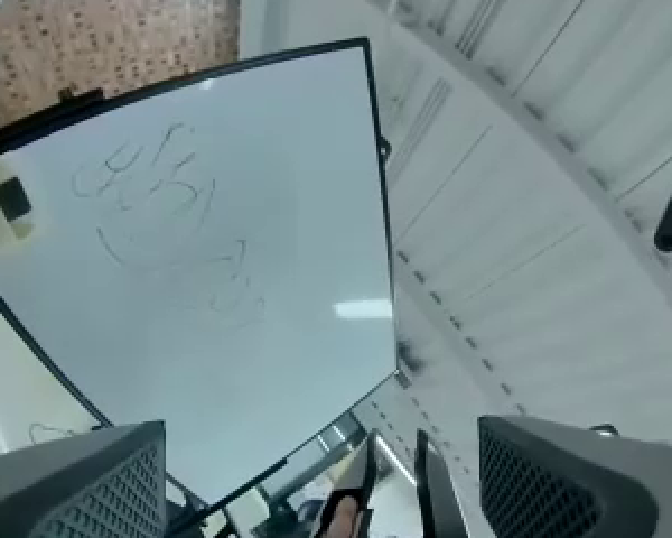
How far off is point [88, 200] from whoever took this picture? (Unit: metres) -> 0.48 metres
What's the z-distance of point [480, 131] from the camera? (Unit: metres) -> 1.81 metres
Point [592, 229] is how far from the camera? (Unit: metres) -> 1.40 metres
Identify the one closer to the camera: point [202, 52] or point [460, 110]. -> Point [460, 110]
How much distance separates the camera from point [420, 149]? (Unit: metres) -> 2.26 metres
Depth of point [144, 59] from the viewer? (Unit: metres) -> 2.14 metres
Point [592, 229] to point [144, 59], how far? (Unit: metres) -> 3.18 metres
